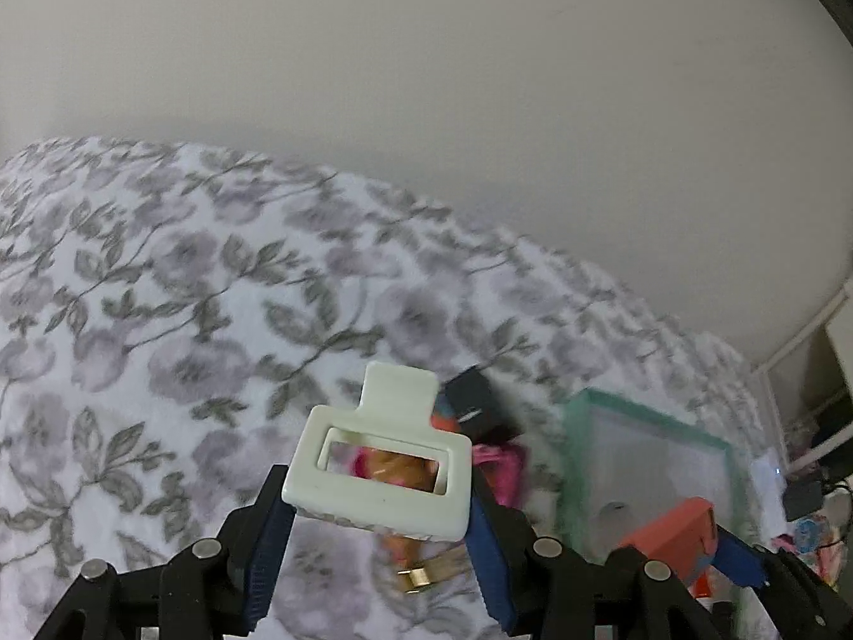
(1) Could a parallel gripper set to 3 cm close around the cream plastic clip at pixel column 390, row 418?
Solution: no
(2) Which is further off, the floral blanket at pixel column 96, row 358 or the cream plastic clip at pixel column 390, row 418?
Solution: the floral blanket
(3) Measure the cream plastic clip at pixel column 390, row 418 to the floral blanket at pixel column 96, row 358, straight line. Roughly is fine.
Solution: approximately 24 cm
